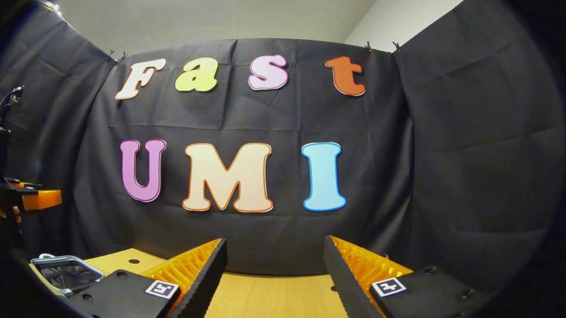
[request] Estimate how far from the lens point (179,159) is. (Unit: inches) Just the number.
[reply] 28.7
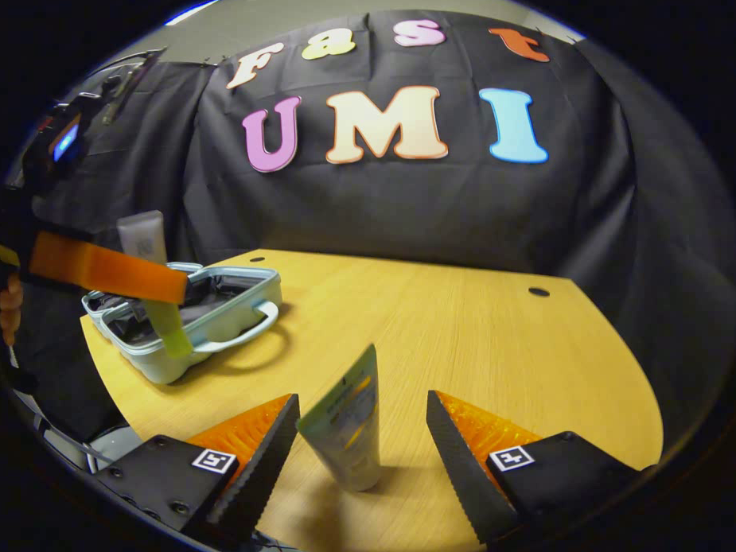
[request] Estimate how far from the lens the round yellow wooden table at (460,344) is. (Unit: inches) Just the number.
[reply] 14.6
